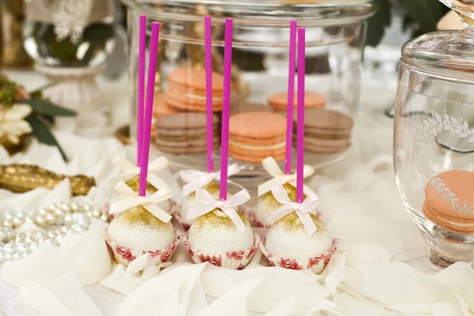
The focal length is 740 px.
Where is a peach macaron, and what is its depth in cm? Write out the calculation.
Pixel: (192, 90)
Opposite edges: (167, 87), (221, 94)
Span in the image = sqrt((221 - 167)^2 + (94 - 87)^2) = 54 px
Actual span ≈ 4.1 cm
Depth = focal length * actual span / span in the image = 740 * 4.1 / 54 = 56.2 cm
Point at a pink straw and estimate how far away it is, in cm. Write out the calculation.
Pixel: (225, 106)
Opposite edges: (222, 199), (228, 19)
Span in the image = sqrt((228 - 222)^2 + (199 - 19)^2) = 180 px
Actual span ≈ 11.1 cm
Depth = focal length * actual span / span in the image = 740 * 11.1 / 180 = 45.6 cm
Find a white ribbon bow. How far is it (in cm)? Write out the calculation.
Pixel: (141, 201)
Opposite edges: (112, 203), (171, 216)
Span in the image = sqrt((171 - 112)^2 + (216 - 203)^2) = 60 px
Actual span ≈ 3.7 cm
Depth = focal length * actual span / span in the image = 740 * 3.7 / 60 = 45.6 cm
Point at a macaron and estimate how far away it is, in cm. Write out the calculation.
Pixel: (185, 133)
Opposite edges: (156, 135), (220, 132)
Span in the image = sqrt((220 - 156)^2 + (135 - 132)^2) = 64 px
Actual span ≈ 4.7 cm
Depth = focal length * actual span / span in the image = 740 * 4.7 / 64 = 54.3 cm
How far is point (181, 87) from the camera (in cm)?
55.1
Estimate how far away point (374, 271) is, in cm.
45.2
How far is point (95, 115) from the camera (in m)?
0.732
